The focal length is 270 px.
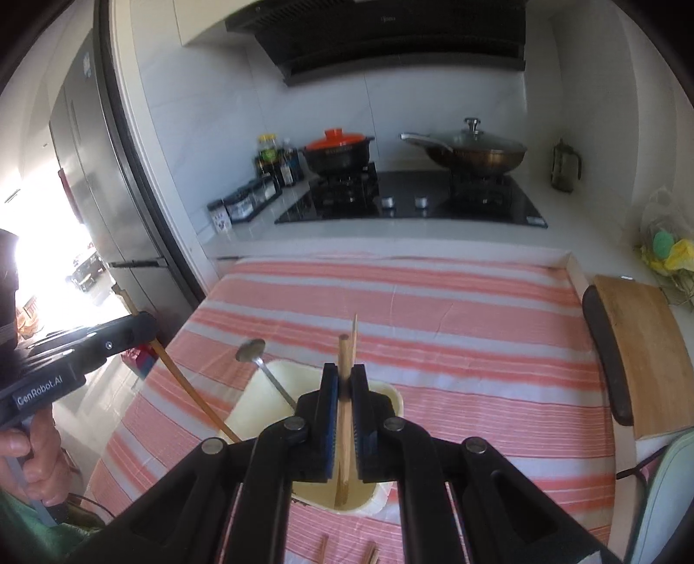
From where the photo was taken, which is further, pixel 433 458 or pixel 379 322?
pixel 379 322

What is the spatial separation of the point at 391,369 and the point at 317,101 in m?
1.033

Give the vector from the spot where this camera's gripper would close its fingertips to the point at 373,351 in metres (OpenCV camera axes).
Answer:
(0.048, 0.045, 0.286)

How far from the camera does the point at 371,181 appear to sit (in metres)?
0.821

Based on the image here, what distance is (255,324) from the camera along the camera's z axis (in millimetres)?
516

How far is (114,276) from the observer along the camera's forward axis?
1155mm

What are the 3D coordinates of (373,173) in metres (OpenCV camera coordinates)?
(0.105, -0.430, 0.834)

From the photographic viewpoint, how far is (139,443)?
0.334 m

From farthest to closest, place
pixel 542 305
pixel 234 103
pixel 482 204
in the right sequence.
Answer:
pixel 234 103 > pixel 482 204 > pixel 542 305

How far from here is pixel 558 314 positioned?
0.374 metres

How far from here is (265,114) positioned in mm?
931

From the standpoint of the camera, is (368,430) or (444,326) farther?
(444,326)

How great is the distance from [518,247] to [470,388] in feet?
1.100

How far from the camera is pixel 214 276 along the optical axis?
841 millimetres

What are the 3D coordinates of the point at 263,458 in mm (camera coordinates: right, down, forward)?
(-22, 45, 64)

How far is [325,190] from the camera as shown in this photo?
31.05 inches

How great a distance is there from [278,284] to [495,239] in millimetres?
494

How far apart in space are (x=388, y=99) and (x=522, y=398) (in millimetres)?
1018

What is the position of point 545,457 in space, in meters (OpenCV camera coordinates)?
(0.259, 0.201, 0.218)

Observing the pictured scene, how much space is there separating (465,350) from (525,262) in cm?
28.3

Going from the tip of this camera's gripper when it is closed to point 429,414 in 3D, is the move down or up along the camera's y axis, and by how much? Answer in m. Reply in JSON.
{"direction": "down", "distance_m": 0.114}

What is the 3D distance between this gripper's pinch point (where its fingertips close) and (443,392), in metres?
0.263

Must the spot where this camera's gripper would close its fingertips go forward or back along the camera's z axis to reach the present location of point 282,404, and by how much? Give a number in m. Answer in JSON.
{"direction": "forward", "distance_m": 0.160}

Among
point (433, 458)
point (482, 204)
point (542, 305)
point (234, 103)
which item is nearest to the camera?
point (433, 458)

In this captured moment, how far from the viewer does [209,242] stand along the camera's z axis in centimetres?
78.1

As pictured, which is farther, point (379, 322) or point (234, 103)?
point (234, 103)

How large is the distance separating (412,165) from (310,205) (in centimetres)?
46.4
